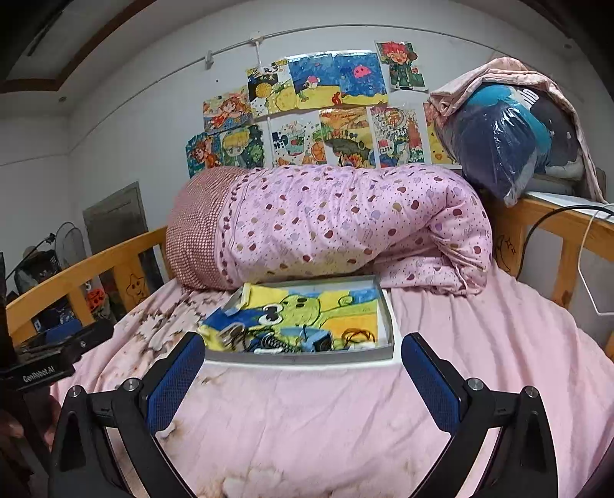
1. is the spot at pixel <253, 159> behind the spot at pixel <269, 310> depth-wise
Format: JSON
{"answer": true}
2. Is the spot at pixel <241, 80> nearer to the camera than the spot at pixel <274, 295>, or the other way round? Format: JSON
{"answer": "spot at pixel <274, 295>"}
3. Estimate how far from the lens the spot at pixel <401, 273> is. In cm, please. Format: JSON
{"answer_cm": 52.9}
